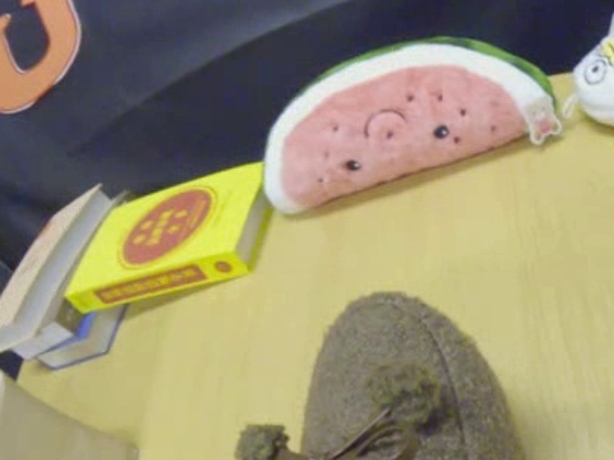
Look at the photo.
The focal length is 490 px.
measured depth of the spot at pixel (x=608, y=242) = 12 inches
the spot at pixel (x=394, y=278) → the spot at pixel (x=608, y=242) length = 7 inches
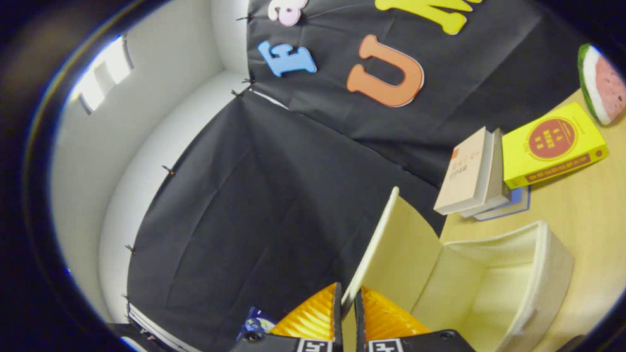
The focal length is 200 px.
measured depth of the spot at pixel (x=205, y=90) = 71 inches
the spot at pixel (x=296, y=118) → the black cloth wall seen at (x=260, y=216) length = 26 inches
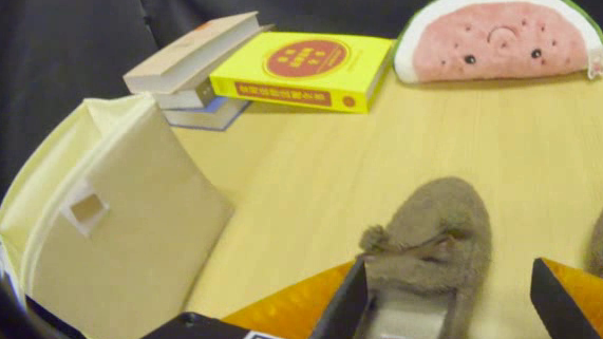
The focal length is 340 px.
measured depth of the spot at pixel (x=430, y=56) = 16 inches
the desk seen at (x=532, y=150) → the spot at pixel (x=325, y=171) length = 9 inches
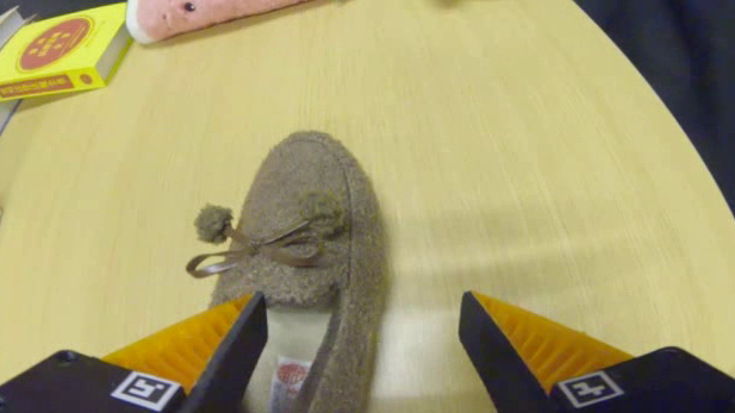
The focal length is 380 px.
measured depth of the brown fuzzy slipper seen at (x=318, y=255) = 7 inches
the spot at pixel (x=415, y=105) → the thin bow seen at (x=271, y=251) length = 7 inches
